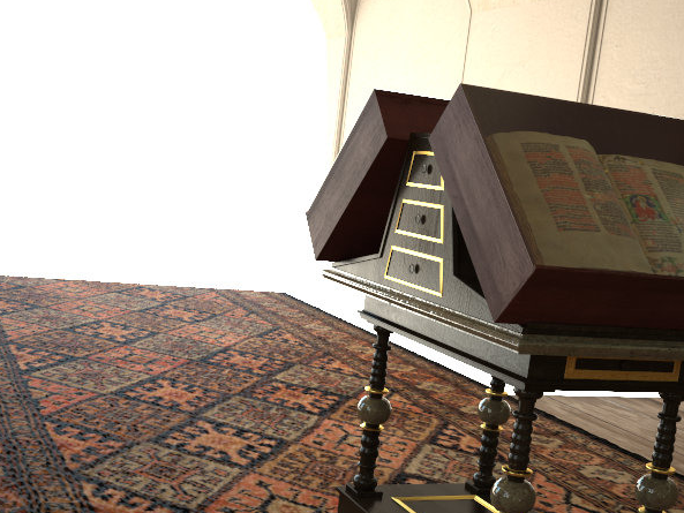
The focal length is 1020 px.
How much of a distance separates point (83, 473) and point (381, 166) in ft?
7.18

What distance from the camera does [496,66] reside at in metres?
15.0

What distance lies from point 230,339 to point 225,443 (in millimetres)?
3360

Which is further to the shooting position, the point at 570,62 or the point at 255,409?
the point at 570,62

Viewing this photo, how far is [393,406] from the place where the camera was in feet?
23.6

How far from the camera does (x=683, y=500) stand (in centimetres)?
567

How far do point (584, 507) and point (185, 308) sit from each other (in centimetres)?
609

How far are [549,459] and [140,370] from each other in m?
3.01

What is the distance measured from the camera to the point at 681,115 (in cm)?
1153

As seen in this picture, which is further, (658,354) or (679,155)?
(679,155)

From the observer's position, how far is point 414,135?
3.97m

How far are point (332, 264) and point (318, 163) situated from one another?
1661 cm

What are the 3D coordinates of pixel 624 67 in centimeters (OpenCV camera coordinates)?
(341, -227, 1251)

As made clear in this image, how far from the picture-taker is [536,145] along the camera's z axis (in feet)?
11.2

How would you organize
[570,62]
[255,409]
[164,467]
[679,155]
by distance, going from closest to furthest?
[679,155], [164,467], [255,409], [570,62]

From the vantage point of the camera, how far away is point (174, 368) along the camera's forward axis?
7618mm

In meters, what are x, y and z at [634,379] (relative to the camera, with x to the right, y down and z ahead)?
(1.02, 0.43, 3.55)

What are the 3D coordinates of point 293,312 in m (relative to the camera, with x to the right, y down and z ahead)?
(-0.53, 0.62, 11.16)

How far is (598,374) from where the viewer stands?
3476 millimetres

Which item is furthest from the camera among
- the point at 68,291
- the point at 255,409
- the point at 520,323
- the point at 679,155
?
the point at 68,291

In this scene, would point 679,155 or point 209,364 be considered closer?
point 679,155

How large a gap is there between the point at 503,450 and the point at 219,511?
7.56 ft

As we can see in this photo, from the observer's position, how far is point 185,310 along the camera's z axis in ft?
34.3
